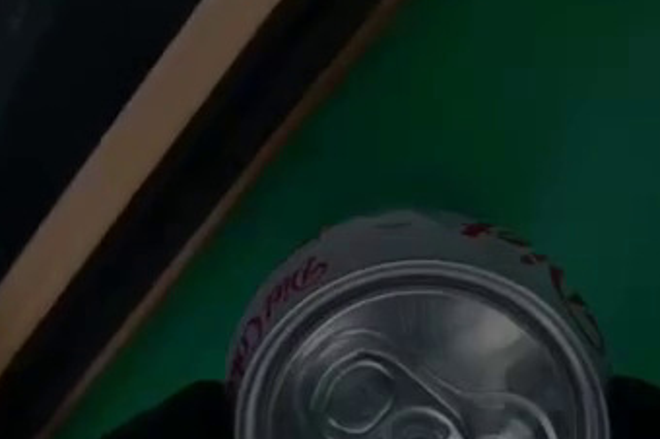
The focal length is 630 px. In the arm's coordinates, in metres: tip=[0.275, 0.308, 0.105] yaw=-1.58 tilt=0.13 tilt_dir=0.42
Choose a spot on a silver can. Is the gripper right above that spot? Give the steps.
Silver can: at (416, 358)
Where the gripper would land: (412, 409)
Gap right in the image ≈ 0.000 m
Gap up in the image ≈ 0.012 m
Image right, in the arm's axes = (cos(yaw), sin(yaw)) = (cos(-1.58), sin(-1.58)) = (-0.009, -1.000)
Image up, in the arm's axes = (-sin(yaw), cos(yaw)) = (1.000, -0.009)
Move = gap right · image right + gap up · image up = 0.000 · (-0.009, -1.000) + 0.012 · (1.000, -0.009) = (0.012, 0.000) m
New position = tip + move = (0.275, 0.308) + (0.012, 0.000) = (0.287, 0.308) m
Length of the move = √(0.012² + 0.000²) = 0.012 m
Lined up (within 0.02 m)? 0.012 < 0.02, so yes
